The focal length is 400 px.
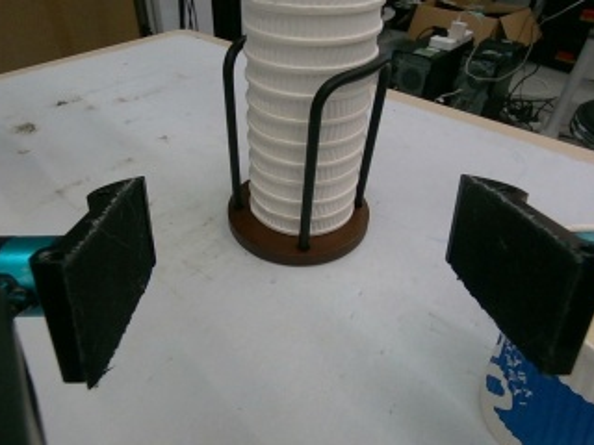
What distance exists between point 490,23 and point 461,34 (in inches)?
30.69

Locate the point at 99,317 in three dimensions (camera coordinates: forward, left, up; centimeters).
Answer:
(7.8, 4.0, -1.9)

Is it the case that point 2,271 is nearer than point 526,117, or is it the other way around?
point 2,271

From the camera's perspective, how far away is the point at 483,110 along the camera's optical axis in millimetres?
1651

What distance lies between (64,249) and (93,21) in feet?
6.818

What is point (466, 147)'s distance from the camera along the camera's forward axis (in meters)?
0.408

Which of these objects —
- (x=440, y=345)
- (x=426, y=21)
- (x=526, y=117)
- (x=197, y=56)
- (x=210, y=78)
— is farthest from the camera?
(x=426, y=21)

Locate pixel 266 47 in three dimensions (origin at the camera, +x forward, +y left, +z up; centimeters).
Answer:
(21.1, 1.6, 9.2)

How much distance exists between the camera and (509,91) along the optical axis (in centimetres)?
176.6

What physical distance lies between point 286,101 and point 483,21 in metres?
2.452

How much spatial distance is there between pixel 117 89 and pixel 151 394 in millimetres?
424

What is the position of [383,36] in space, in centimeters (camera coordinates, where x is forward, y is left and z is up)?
(295.2, -61.9, 134.8)

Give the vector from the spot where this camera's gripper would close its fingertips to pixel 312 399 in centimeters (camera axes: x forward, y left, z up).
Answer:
(9.0, -0.7, -8.1)

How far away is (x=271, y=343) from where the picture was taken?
226 mm

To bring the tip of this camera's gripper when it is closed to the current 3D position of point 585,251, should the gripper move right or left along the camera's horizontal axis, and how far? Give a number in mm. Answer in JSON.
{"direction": "right", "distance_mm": 49}

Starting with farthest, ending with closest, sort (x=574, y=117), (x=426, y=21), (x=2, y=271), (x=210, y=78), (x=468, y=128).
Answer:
(x=426, y=21)
(x=574, y=117)
(x=210, y=78)
(x=468, y=128)
(x=2, y=271)

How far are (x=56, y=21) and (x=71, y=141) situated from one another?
164.9cm

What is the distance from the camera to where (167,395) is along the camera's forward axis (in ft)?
0.655

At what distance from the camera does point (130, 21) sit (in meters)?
1.859

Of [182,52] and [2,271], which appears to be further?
[182,52]

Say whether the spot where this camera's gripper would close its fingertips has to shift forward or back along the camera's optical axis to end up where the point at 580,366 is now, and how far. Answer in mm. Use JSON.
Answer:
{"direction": "forward", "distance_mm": 23}

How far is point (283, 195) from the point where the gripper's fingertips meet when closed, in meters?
0.150

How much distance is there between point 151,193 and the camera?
33.0cm

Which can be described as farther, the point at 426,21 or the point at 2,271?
the point at 426,21

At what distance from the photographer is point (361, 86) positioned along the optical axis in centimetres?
22.4

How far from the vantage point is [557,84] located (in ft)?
7.146

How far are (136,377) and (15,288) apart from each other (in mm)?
155
